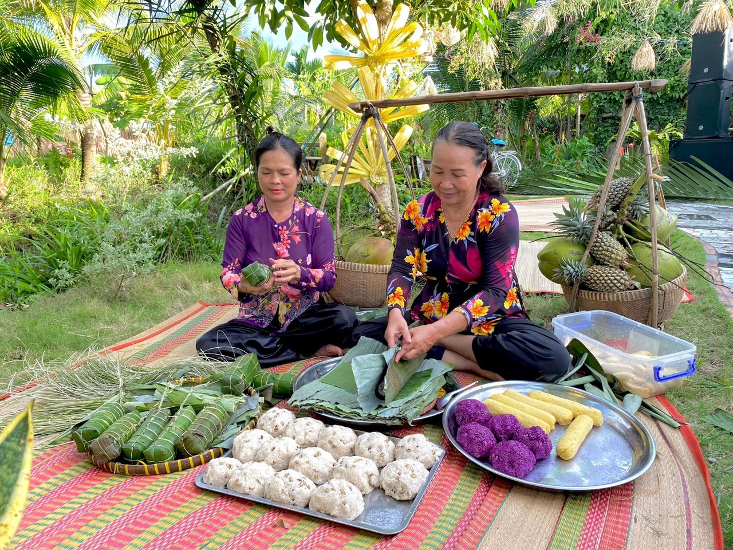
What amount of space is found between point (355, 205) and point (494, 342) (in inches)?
148

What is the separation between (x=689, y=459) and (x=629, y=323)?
1079mm

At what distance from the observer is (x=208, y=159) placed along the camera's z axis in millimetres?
7750

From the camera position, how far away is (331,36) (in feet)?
14.2

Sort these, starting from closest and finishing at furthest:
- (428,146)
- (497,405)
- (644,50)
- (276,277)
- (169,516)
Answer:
(169,516)
(497,405)
(276,277)
(428,146)
(644,50)

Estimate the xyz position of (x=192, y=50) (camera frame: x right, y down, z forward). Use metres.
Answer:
(-2.20, -2.84, 6.68)

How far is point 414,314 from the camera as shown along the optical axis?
2.96 metres

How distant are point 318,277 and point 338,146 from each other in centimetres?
467

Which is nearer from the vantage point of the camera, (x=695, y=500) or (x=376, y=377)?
(x=695, y=500)

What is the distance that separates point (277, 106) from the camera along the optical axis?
31.4 ft

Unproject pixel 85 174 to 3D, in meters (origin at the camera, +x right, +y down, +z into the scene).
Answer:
(-4.60, -1.65, 8.66)

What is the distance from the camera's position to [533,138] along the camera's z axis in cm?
1480

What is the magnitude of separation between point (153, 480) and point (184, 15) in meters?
4.17

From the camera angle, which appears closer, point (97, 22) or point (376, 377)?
point (376, 377)

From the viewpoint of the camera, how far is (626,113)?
2.98 metres

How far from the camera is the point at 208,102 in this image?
539 centimetres

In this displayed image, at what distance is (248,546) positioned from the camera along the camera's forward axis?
159 cm

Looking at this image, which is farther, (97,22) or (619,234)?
(97,22)

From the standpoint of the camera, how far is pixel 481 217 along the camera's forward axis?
2.68m

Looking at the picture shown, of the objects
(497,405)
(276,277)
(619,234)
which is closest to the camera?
(497,405)

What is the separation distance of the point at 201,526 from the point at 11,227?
5940 millimetres

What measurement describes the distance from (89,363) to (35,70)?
586 cm

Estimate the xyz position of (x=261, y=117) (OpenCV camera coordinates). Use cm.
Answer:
(-107, -161, 541)
